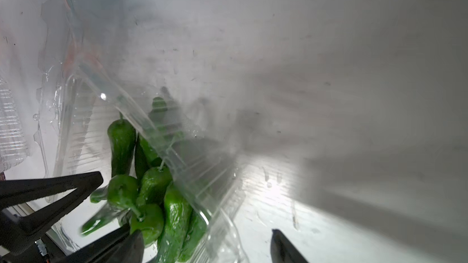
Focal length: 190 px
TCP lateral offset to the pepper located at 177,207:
Left 18 mm
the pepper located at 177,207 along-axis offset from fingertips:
19 mm
